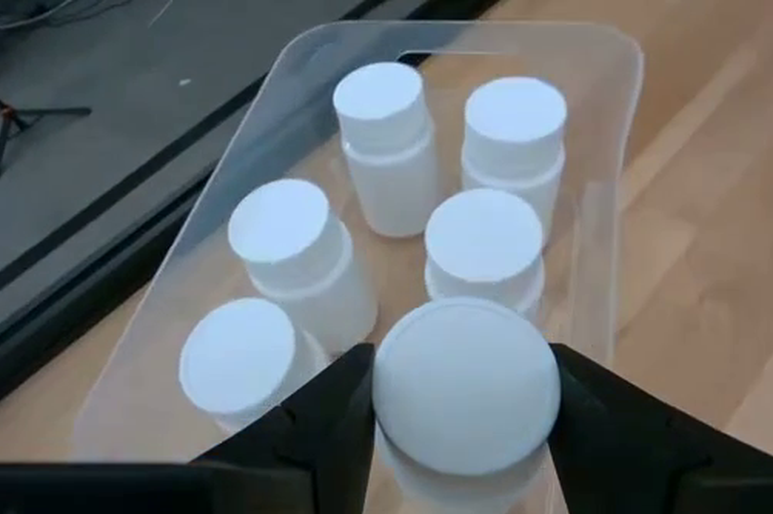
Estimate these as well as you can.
Q1. If you crop this photo from the bottom edge upward, is the white cap at [467, 385] the last of the two to be cut away, compared with the bottle at [379, 94]?
A1. no

Q2. Would the white cap at [467, 385] have a bigger row number than the bottle at [379, 94] in an image array where row 0 is the top?
A2. yes

